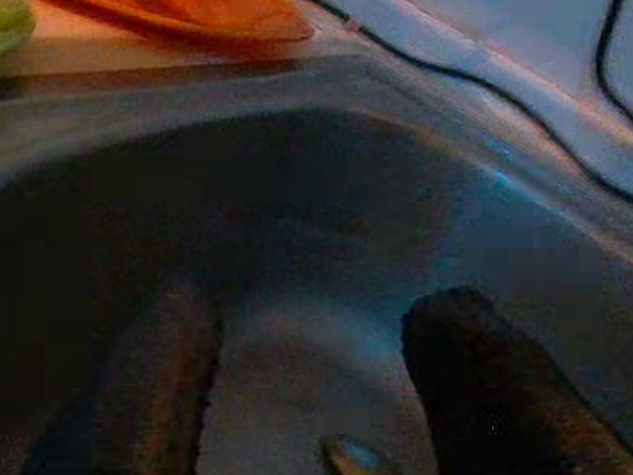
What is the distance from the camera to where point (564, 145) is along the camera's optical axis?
0.408m

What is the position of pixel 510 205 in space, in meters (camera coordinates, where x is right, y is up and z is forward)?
(0.114, 0.019, 0.354)

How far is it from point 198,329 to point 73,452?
2.8 cm

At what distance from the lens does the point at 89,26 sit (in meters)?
0.254

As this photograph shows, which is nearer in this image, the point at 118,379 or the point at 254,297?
the point at 118,379

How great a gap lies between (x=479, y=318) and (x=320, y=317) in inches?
12.12

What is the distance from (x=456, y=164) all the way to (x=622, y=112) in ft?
0.404

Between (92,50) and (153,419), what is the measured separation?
21.4 cm

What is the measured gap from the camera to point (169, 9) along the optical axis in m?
0.311

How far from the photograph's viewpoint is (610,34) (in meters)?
0.381

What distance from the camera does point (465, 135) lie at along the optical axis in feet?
1.209

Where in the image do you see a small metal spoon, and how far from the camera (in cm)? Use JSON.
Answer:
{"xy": [365, 472], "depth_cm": 34.3}

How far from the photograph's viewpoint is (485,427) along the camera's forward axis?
0.246ft

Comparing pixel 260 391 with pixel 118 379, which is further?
pixel 260 391

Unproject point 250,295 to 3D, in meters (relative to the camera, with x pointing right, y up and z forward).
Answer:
(-0.042, -0.036, 0.362)

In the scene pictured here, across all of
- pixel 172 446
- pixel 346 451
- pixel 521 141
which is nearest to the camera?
pixel 172 446

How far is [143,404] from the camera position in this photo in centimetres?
6.5

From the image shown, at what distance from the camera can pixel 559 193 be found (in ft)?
1.173
